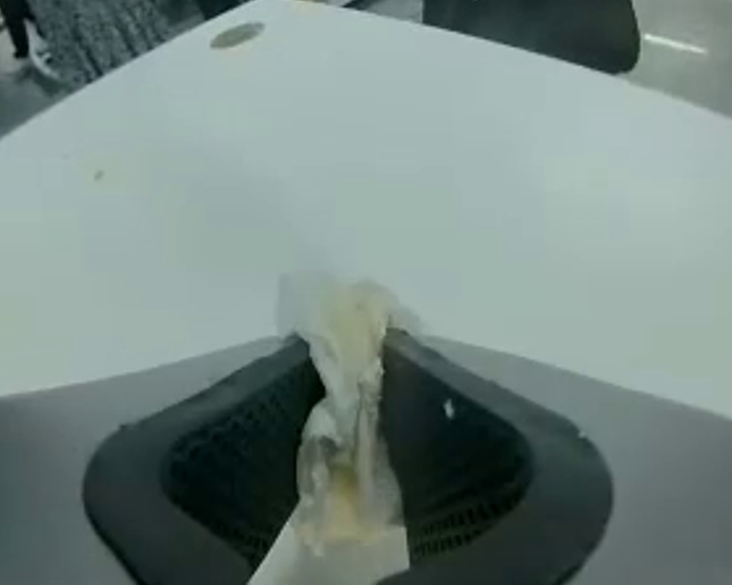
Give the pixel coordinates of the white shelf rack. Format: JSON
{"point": null}
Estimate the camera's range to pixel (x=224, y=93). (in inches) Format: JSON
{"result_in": 10.3}
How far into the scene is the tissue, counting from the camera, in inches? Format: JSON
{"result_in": 3.7}
